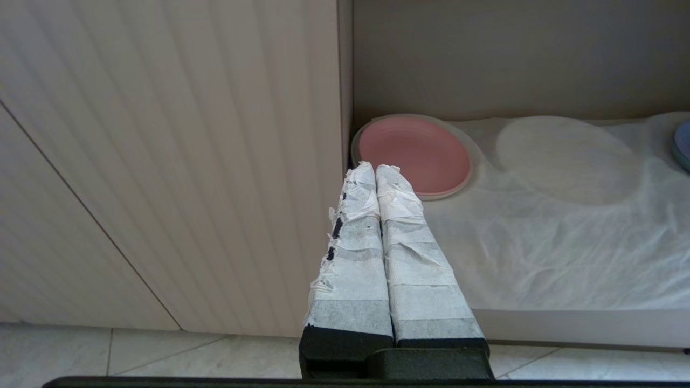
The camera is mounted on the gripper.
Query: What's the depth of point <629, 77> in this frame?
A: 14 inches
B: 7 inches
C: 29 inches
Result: C
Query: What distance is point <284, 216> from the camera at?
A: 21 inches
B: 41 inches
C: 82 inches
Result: A
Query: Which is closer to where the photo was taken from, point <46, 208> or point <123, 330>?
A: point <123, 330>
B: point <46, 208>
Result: B
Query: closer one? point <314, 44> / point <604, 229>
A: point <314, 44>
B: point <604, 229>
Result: A
